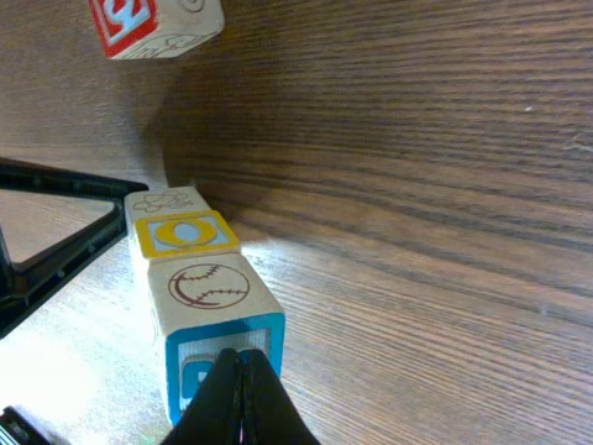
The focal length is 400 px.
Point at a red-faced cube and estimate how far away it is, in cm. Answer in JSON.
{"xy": [150, 29], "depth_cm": 12.0}
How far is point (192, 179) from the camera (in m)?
0.174
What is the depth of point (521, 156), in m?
0.100
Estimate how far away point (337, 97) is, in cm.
12.3
